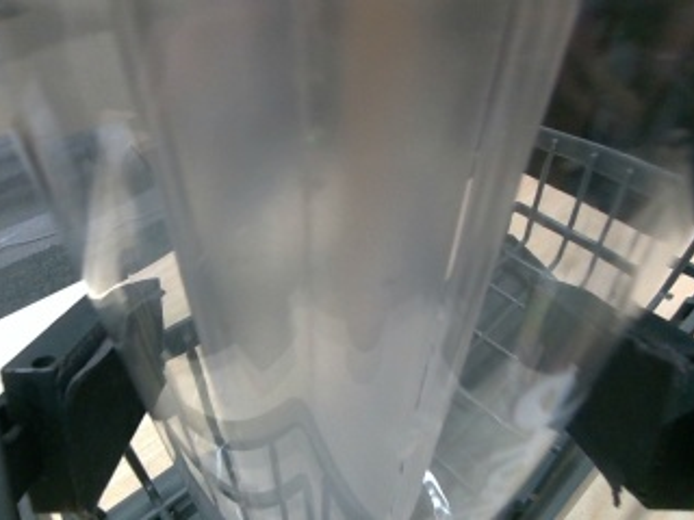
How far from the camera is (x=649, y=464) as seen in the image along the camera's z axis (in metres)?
0.071

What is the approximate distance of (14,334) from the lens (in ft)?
0.820

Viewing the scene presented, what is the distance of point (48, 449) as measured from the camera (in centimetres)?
6.1

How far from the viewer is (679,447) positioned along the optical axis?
0.070m

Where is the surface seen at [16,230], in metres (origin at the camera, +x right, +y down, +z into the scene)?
(-1.029, -0.092, 1.365)

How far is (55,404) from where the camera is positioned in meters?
0.060

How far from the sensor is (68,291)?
0.912 ft

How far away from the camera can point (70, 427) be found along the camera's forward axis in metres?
0.061

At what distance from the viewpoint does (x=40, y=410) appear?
0.196ft

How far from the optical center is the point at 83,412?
64mm

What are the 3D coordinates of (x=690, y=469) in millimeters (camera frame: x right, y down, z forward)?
(49, 30, 72)
